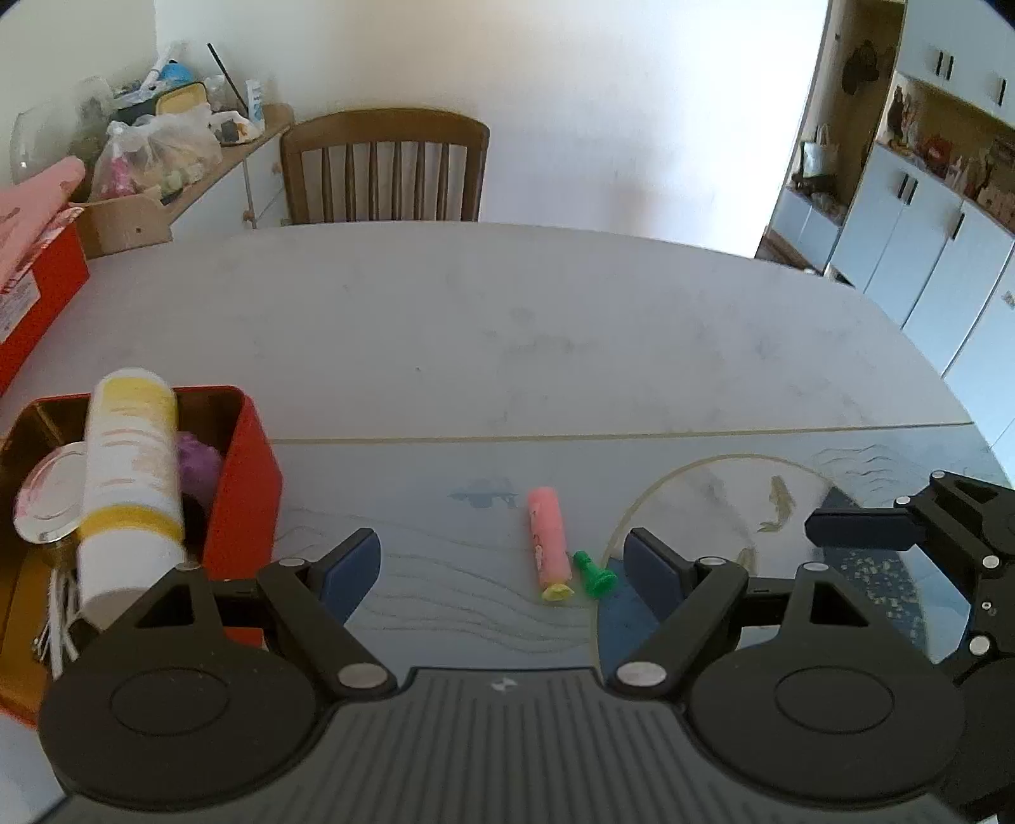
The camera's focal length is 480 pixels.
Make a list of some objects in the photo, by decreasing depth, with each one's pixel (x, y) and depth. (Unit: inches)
- white cabinet: [803, 225]; 88.9 in
- white handbag: [820, 156]; 82.6 in
- white cabinet: [875, 209]; 65.1 in
- wooden chair: [420, 127]; 33.6 in
- white cabinet: [264, 174]; 29.4 in
- white cabinet: [223, 211]; 23.8 in
- clear plastic bag: [168, 153]; 17.9 in
- pink tube: [554, 570]; 8.5 in
- green plastic pin: [597, 582]; 8.5 in
- purple object: [200, 464]; 7.7 in
- white cylindrical bottle: [130, 530]; 4.7 in

